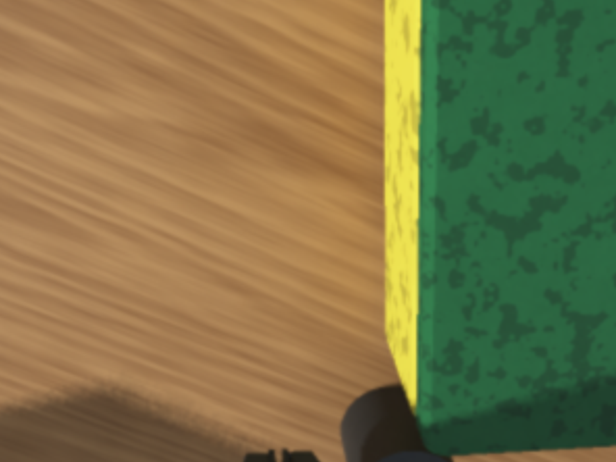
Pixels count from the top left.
The distance from the camera to point (105, 431) comes out to 0.163 m.
Looking through the camera, point (334, 182) is about 0.152 m away.
Seen from the camera, point (17, 325) lies at a depth of 0.155 m.
The range from the camera to point (84, 323) is 0.156 m.
Along the camera's viewing axis, point (290, 155) is 0.150 m out.
The scene depth at point (309, 323) is 0.159 m.
From point (334, 182) to point (84, 323) it is 0.042 m.
